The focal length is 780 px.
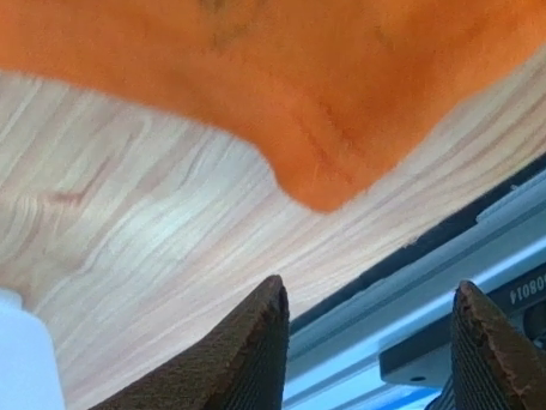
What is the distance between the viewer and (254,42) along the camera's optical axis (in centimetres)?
12.9

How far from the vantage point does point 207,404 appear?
0.088m

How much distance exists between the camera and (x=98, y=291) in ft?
0.769

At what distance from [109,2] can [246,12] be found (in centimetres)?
2.0

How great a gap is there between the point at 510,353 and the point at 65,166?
105 millimetres

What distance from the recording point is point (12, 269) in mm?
218

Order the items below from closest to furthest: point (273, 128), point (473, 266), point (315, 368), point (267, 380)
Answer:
point (267, 380), point (273, 128), point (473, 266), point (315, 368)

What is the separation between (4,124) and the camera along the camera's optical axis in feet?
0.509

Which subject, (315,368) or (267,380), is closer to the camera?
(267,380)

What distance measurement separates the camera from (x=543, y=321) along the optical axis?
22.2 centimetres

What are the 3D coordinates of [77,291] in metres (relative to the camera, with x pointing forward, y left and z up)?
(0.234, 0.055, -0.025)

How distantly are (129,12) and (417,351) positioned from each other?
0.193 meters

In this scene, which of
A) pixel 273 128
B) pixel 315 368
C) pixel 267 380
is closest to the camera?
pixel 267 380

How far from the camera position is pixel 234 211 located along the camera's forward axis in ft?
0.626

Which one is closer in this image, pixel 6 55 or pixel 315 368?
pixel 6 55

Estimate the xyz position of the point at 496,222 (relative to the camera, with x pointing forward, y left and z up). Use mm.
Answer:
(207, -61, -5)

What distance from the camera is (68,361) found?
29.5 cm

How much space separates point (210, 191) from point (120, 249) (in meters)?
0.040

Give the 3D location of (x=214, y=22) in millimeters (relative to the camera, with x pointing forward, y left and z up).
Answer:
(125, 9, 29)

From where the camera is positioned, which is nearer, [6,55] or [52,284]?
[6,55]

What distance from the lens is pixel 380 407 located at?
0.366m

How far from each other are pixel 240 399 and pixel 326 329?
0.193m

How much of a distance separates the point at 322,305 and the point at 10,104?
0.142 m
